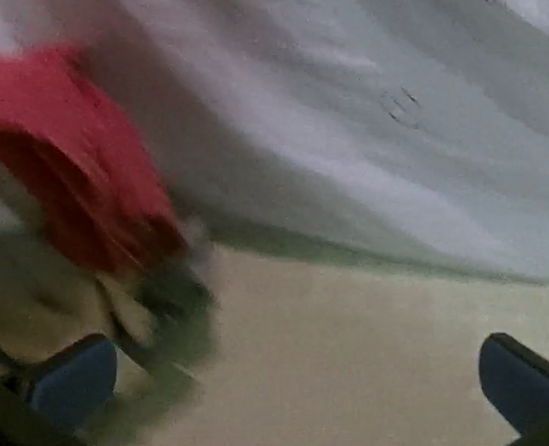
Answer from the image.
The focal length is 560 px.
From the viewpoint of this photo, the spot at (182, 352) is forty-six centimetres away.
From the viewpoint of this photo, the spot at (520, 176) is forty-nine centimetres away.
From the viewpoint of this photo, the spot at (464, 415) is thirty-nine centimetres away.
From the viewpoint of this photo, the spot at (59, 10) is fifty-two centimetres away.
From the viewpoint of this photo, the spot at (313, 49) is forty-seven centimetres away.
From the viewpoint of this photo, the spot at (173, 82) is fifty-two centimetres away.
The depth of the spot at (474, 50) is forty-four centimetres.
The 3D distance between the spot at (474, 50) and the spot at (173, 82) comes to twenty-seven centimetres.
